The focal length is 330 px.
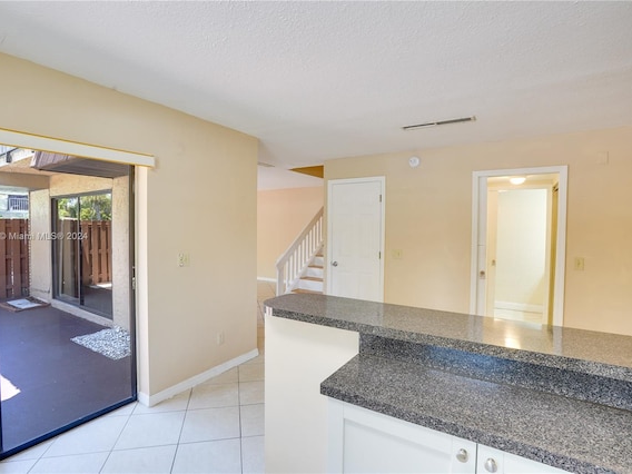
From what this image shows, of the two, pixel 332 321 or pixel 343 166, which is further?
pixel 343 166

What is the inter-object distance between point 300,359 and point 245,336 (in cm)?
207

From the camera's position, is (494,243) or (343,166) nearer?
(343,166)

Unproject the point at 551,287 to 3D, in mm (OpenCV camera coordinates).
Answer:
(3061, 661, 4460)

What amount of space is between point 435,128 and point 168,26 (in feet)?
8.00

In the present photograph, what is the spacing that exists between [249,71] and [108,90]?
41.4 inches

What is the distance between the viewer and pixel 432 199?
3.94 m

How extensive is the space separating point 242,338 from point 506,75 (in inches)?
123

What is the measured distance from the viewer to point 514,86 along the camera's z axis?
7.37 ft

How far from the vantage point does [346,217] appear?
4449 mm

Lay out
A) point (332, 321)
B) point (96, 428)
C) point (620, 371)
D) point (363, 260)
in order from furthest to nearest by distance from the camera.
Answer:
point (363, 260), point (96, 428), point (332, 321), point (620, 371)

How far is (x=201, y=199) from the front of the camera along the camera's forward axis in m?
2.94

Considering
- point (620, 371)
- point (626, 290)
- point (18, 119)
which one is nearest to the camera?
point (620, 371)

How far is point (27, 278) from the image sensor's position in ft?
6.70

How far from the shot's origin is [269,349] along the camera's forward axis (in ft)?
5.38

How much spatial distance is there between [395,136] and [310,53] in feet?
6.06

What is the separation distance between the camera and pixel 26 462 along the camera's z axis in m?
1.90

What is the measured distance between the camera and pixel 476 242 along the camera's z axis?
3713 mm

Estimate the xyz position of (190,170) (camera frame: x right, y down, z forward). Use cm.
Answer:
(-109, -57, 282)

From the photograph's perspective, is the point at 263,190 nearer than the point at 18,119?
No

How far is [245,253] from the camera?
3417mm

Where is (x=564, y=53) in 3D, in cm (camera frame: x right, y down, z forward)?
(133, -98, 184)

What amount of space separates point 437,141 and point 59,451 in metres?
4.10
